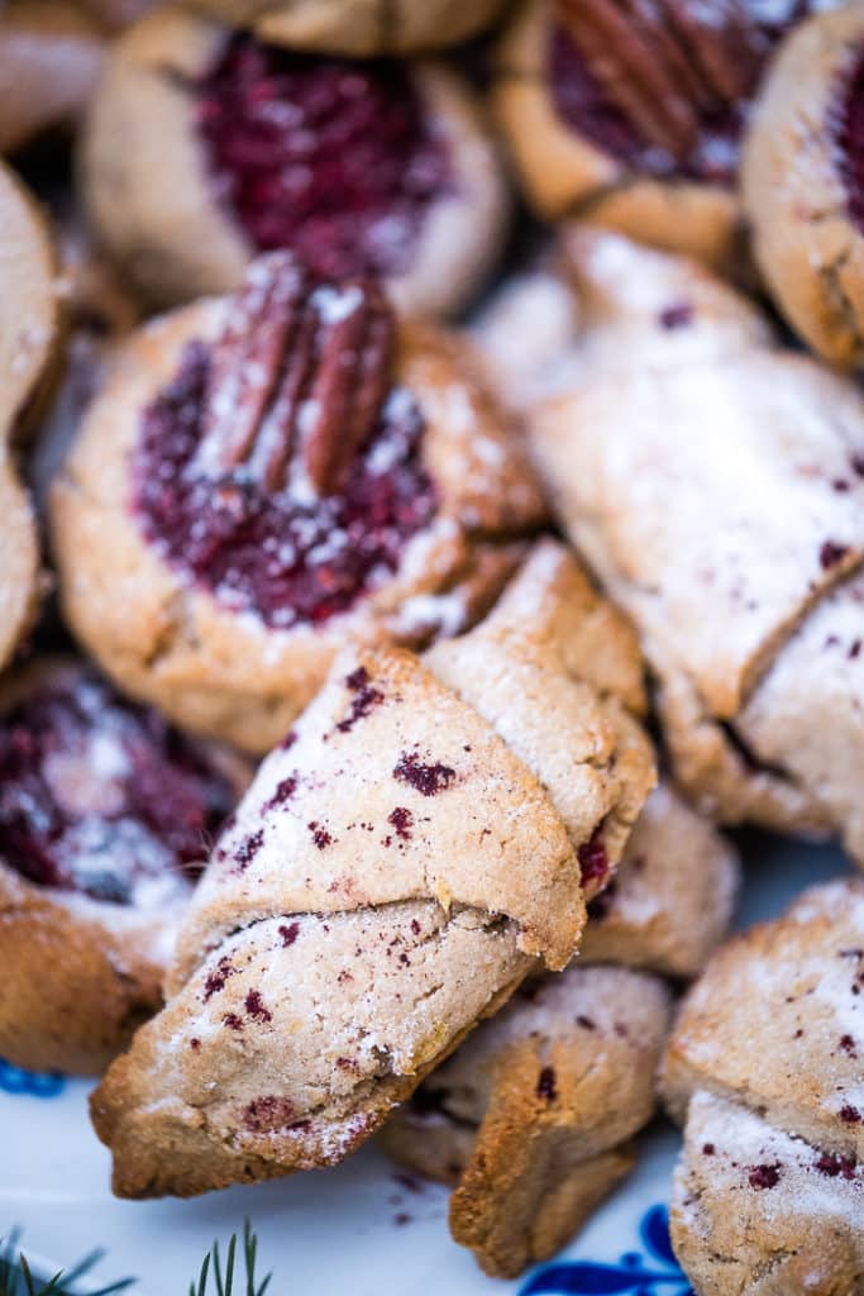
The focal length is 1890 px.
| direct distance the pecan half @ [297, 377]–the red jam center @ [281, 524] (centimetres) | 1.6 |
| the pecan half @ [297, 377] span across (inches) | 0.8 |
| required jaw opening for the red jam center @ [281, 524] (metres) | 0.031 |
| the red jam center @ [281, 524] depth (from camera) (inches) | 8.1 |
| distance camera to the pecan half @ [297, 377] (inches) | 8.1 |
